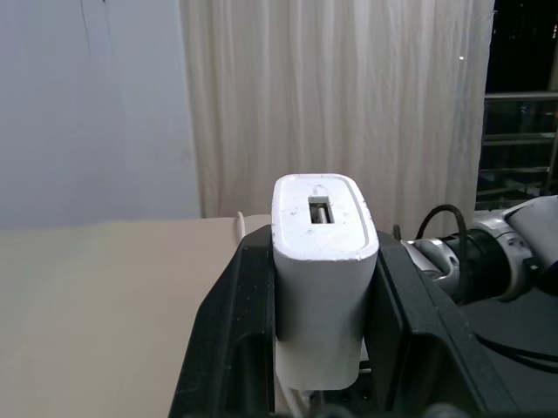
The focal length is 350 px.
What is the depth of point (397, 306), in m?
0.06
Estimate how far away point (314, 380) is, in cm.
8.8
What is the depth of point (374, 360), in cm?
7.3
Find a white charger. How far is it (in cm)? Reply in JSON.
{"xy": [323, 225], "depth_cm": 7.7}
